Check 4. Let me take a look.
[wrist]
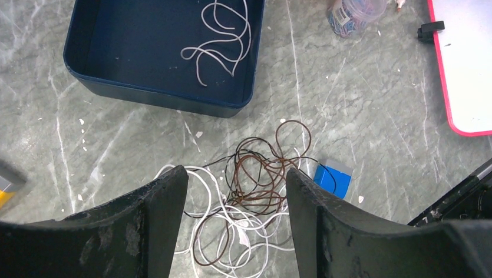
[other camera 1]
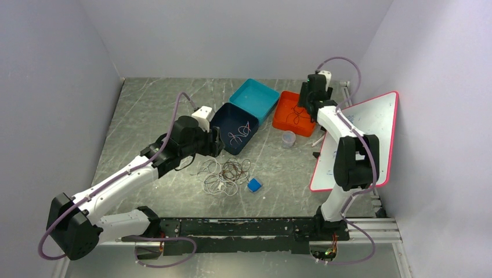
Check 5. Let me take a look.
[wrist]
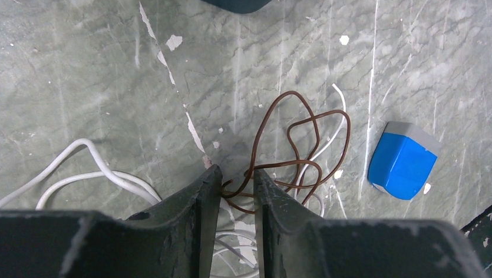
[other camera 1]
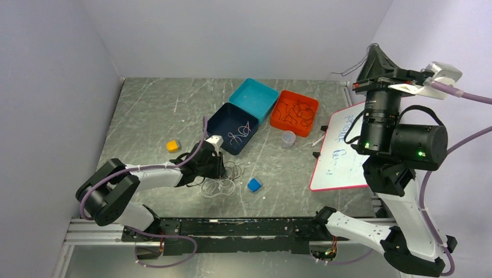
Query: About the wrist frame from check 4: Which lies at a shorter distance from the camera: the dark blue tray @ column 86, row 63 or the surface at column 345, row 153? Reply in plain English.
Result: Measured from the camera, the closer of the dark blue tray @ column 86, row 63 and the surface at column 345, row 153 is the dark blue tray @ column 86, row 63.
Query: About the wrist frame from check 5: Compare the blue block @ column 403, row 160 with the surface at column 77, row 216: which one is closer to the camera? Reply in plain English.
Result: Comparing the blue block @ column 403, row 160 and the surface at column 77, row 216, the smaller distance from the camera belongs to the surface at column 77, row 216.
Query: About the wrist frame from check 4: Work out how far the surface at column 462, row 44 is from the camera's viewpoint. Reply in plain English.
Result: Looking through the camera, the surface at column 462, row 44 is about 37.5 centimeters away.
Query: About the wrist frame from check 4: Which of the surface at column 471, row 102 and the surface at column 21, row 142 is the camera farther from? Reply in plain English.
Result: Between the surface at column 471, row 102 and the surface at column 21, row 142, the greater distance from the camera belongs to the surface at column 471, row 102.
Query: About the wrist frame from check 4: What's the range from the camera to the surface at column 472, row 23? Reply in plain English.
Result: The camera sees the surface at column 472, row 23 at a depth of 36.8 centimeters.
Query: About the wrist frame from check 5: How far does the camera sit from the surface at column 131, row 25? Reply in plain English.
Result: The estimated depth of the surface at column 131, row 25 from the camera is 12.5 centimeters.
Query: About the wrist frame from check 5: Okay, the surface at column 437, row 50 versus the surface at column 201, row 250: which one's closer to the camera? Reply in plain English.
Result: The nearer to the camera, of the surface at column 437, row 50 and the surface at column 201, row 250, is the surface at column 201, row 250.
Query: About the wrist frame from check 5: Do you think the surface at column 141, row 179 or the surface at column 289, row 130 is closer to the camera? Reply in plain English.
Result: Weighing the surface at column 141, row 179 against the surface at column 289, row 130 for camera distance, the nearer is the surface at column 141, row 179.
